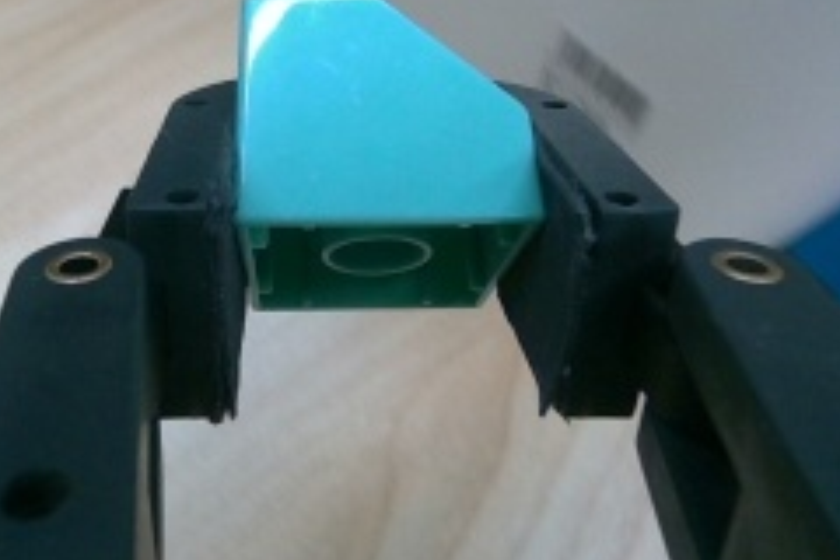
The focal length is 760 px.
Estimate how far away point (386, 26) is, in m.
0.08
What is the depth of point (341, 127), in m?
0.08
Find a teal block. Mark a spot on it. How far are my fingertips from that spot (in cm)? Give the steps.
Where the fingertips would meet: at (355, 142), depth ~ 10.8 cm
Teal block: at (390, 204), depth ~ 7.5 cm
Forward = object depth - fingertip depth = 7.5 - 10.8 = -3.3 cm
Right of the fingertips ~ 0.2 cm
Down from the fingertips ~ 0.8 cm
Total distance = sqrt(forward**2 + right**2 + down**2) = sqrt((-3.3)**2 + 0.2**2 + 0.8**2) = 3.4 cm
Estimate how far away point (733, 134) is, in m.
0.15
